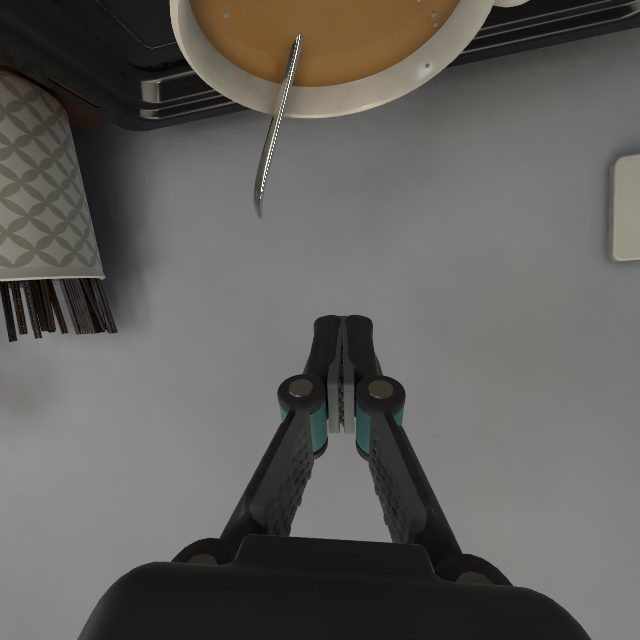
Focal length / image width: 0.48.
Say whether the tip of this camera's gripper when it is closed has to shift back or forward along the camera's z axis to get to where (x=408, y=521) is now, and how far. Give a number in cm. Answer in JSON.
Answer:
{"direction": "back", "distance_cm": 6.7}

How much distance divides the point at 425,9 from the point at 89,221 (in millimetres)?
286

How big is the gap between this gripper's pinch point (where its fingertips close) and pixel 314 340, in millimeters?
17

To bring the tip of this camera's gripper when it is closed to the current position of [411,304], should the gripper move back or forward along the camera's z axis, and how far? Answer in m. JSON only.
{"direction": "forward", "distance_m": 0.148}

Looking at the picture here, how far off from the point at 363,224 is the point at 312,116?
138mm

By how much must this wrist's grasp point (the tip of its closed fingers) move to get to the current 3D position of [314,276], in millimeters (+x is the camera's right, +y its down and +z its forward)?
(-15, -55, 160)

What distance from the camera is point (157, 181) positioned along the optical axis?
0.309 meters

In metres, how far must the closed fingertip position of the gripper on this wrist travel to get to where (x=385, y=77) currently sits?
0.120

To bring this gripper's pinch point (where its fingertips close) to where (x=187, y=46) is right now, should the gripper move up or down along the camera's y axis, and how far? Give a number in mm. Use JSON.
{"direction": "up", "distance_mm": 99}

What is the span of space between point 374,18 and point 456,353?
0.238 metres

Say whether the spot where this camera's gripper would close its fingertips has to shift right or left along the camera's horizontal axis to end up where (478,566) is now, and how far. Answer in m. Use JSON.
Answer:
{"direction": "right", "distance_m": 0.019}

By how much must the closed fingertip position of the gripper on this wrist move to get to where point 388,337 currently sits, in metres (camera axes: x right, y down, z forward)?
(0.052, 0.001, 0.156)

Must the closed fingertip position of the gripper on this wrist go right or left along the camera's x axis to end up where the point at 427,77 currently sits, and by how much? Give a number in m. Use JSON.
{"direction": "right", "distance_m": 0.033}

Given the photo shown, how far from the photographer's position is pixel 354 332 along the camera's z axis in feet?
0.416

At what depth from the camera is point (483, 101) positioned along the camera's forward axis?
252 millimetres

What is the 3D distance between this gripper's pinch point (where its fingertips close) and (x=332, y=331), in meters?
0.014

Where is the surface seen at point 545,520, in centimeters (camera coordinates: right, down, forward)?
(20.1, 17.8, 28.9)

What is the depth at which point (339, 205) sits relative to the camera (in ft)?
0.927

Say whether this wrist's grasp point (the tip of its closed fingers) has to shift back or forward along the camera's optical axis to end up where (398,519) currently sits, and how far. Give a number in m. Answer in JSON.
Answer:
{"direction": "back", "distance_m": 0.059}

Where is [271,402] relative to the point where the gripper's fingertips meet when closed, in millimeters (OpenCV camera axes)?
(-57, 66, 185)
